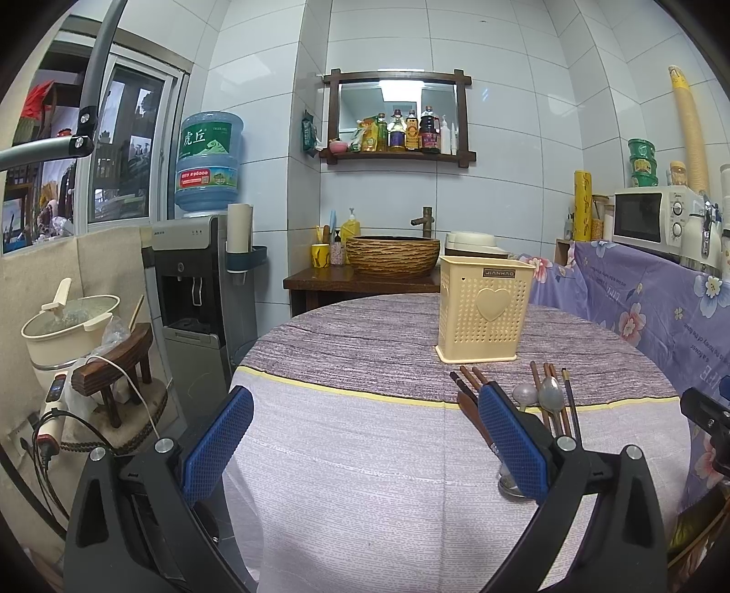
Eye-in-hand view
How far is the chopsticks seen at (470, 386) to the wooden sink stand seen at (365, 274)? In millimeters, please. 781 millimeters
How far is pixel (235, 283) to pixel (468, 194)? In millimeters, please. 1151 millimeters
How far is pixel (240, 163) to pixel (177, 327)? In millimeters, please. 719 millimeters
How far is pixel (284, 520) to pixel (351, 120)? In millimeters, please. 1591 millimeters
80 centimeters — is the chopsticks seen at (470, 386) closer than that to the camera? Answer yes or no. yes
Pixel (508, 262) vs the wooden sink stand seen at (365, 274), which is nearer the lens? pixel (508, 262)
